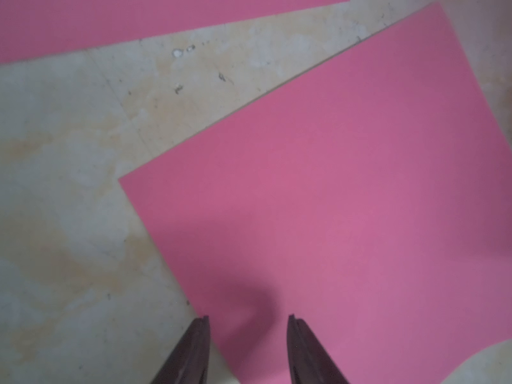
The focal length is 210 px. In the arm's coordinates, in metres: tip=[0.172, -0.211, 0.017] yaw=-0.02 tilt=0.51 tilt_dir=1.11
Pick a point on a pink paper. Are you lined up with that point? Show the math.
Pink paper: at (347, 208)
Where the gripper would land: (236, 313)
Error right in the image ≈ 0.058 m
Error up in the image ≈ 0.045 m
Image right, in the arm's axes = (cos(yaw), sin(yaw)) = (cos(-0.02), sin(-0.02)) = (1.000, -0.020)
Image up, in the arm's axes = (-sin(yaw), cos(yaw)) = (0.020, 1.000)
Move = error right × image right + error up × image up = 0.058 × (1.000, -0.020) + 0.045 × (0.020, 1.000) = (0.059, 0.044) m
Target = tip + move = (0.172, -0.211) + (0.059, 0.044) = (0.231, -0.167) m
Distance to move = √(0.059² + 0.044²) = 0.074 m
Lined up (within 0.02 m)? 0.074 ≥ 0.02, so no
